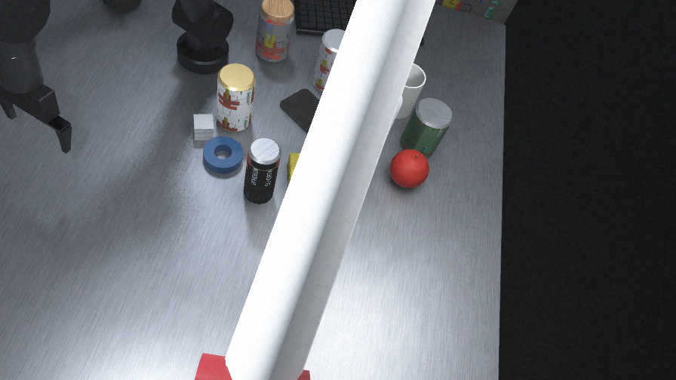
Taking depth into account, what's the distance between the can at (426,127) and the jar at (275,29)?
Approximately 35.7 centimetres.
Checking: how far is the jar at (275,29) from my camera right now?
The camera is 107.5 centimetres from the jar at (275,29).
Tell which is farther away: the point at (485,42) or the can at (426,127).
The farther one is the point at (485,42).
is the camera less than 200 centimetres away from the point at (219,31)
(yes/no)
Yes
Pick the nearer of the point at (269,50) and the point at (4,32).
Looks like the point at (4,32).
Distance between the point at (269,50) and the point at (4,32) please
Somewhere around 56.3 centimetres.
